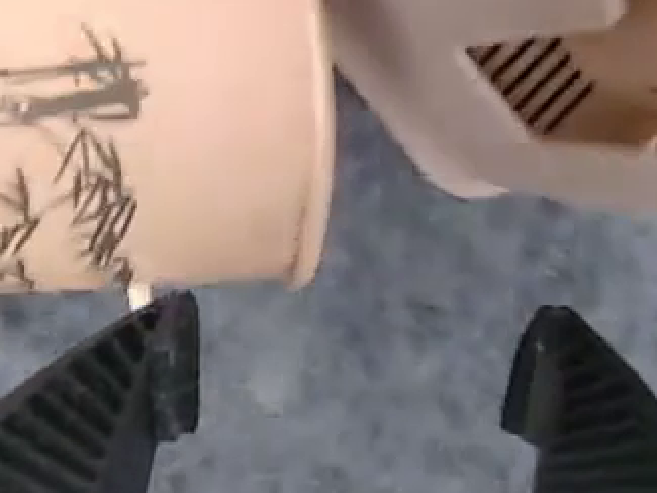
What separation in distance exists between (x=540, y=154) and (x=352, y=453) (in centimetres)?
9.4

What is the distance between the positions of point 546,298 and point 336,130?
0.068 m

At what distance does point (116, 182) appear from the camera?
126mm

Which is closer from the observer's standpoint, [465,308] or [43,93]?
[43,93]

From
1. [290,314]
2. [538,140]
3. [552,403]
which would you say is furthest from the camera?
[290,314]

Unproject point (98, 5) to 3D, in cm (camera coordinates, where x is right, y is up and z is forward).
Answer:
(-3.2, 3.3, 12.2)

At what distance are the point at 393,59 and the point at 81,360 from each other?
90 millimetres

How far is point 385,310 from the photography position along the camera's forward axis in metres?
0.219

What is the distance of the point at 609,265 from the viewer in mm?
236

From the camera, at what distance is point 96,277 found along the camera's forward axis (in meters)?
0.133

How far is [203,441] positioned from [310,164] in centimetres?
10.0

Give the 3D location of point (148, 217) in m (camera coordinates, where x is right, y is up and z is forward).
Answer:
(-0.026, 0.004, 0.129)

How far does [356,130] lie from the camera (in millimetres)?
210

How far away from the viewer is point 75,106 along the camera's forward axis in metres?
0.122

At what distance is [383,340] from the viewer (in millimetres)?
220

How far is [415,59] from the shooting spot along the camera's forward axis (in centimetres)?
16.7

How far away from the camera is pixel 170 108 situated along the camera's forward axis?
12.5 cm

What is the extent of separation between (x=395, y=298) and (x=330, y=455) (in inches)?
1.56

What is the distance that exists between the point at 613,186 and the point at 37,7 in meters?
0.093

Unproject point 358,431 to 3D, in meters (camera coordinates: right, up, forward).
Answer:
(0.007, -0.043, 0.222)

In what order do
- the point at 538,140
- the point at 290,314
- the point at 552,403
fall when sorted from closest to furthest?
the point at 552,403, the point at 538,140, the point at 290,314

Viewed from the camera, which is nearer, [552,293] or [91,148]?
[91,148]

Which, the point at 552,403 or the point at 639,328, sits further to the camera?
the point at 639,328
